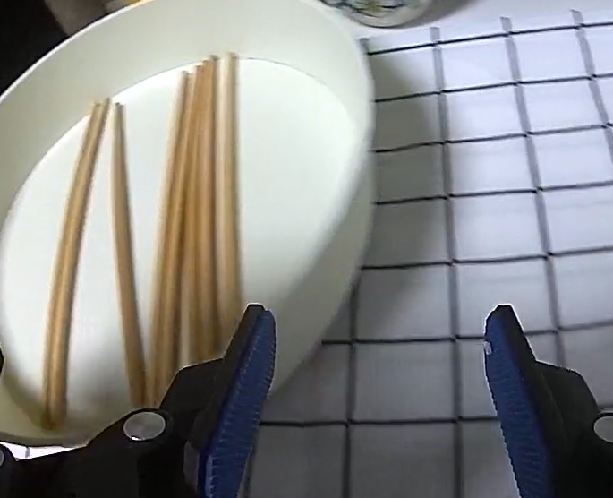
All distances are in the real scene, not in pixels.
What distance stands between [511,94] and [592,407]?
0.862ft

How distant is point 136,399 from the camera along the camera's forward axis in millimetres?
247

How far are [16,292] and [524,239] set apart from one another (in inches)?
11.81

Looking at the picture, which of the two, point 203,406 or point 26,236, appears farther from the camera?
point 26,236

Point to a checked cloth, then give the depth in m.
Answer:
(556, 167), 0.271 m

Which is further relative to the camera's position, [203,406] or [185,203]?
[185,203]

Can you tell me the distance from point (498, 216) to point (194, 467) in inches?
8.93

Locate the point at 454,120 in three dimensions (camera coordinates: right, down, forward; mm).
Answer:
(86, -75, 308)

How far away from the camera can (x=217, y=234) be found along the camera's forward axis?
28.7 cm

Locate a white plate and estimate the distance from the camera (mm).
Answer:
(350, 203), 208 mm

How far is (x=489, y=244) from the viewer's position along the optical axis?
26.1cm

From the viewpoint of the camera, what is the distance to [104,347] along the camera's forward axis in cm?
27.3

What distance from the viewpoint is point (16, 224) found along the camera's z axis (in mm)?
349

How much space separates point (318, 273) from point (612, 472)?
0.144 meters

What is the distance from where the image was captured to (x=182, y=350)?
10.09 inches

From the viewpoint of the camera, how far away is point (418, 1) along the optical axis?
33.4 cm

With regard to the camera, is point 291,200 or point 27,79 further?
point 27,79

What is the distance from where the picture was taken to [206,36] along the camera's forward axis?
0.353 metres

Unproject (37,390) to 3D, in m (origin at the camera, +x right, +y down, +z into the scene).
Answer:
(-0.149, 0.080, 0.271)
